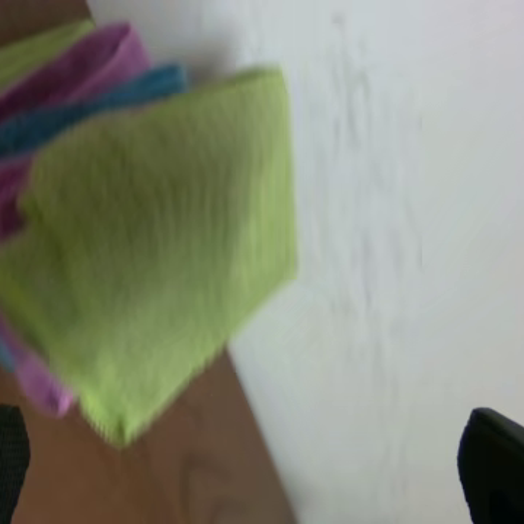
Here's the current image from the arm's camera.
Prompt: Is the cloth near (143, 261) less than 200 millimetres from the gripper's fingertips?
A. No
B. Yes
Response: B. Yes

